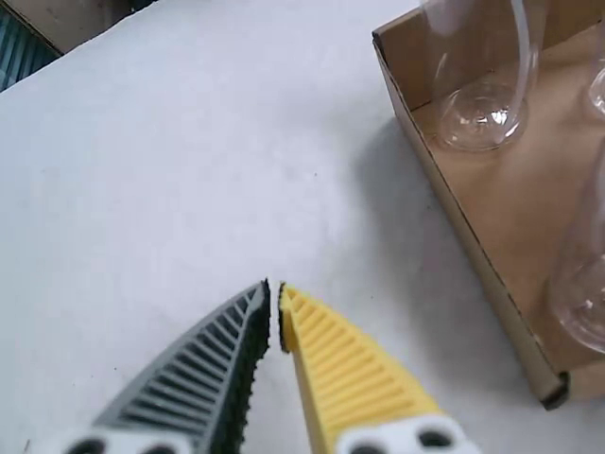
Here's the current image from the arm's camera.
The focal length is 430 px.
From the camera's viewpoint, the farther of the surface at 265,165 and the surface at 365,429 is the surface at 265,165.
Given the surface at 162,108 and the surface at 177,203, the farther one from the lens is the surface at 162,108.
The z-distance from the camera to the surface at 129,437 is 73 millimeters.
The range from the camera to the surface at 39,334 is 264 millimeters.
